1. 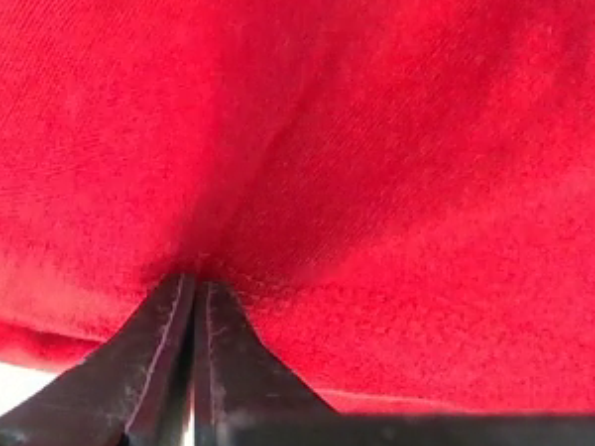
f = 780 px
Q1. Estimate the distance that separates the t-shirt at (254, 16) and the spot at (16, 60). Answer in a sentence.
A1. The segment joining the t-shirt at (254, 16) and the spot at (16, 60) has a length of 3.8 cm.

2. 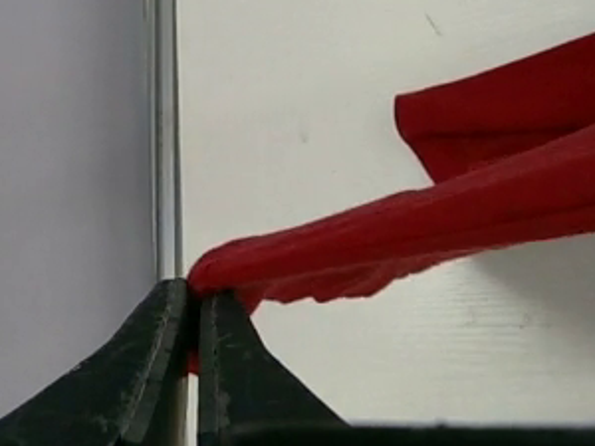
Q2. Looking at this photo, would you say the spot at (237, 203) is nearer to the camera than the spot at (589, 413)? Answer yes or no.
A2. No.

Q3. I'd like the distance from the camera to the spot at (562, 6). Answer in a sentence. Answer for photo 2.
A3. The estimated depth of the spot at (562, 6) from the camera is 45.9 cm.

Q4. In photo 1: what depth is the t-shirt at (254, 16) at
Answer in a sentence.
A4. The distance between the lens and the t-shirt at (254, 16) is 11.1 cm.

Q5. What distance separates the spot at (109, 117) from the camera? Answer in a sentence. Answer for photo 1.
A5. The scene depth at the spot at (109, 117) is 12.2 cm.

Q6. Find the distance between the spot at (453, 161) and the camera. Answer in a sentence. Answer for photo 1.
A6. By my estimate, the spot at (453, 161) is 12.4 cm from the camera.

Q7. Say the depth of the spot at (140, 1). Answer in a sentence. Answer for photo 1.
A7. The depth of the spot at (140, 1) is 11.0 cm.

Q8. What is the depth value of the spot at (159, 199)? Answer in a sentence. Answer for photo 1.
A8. The picture puts the spot at (159, 199) at a depth of 13.0 cm.

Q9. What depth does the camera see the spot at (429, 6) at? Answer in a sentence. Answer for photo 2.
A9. The depth of the spot at (429, 6) is 49.6 cm.

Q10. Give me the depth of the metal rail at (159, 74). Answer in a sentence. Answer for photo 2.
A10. The distance between the lens and the metal rail at (159, 74) is 59.5 cm.

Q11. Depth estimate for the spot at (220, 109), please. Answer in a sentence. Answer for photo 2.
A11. The spot at (220, 109) is at a depth of 55.8 cm.

